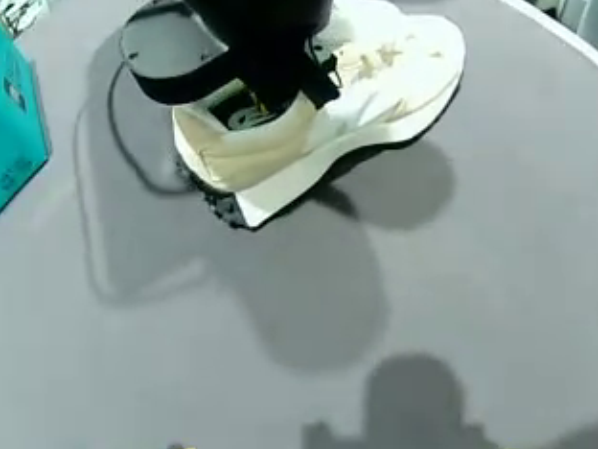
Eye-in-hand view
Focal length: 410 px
The distance between the lens and the point at (376, 118) is 32.1 cm.
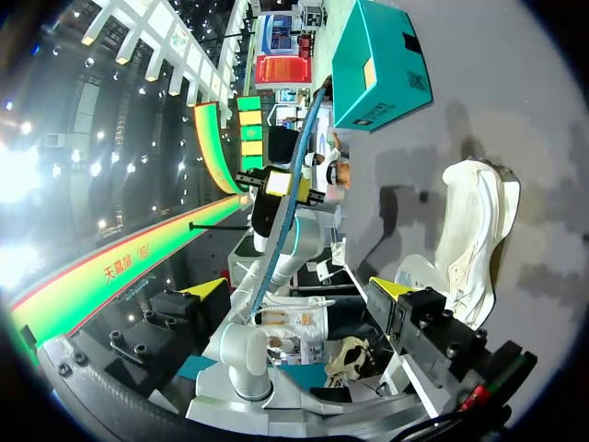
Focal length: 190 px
The distance between the lens and the point at (189, 208) is 700.8 cm.
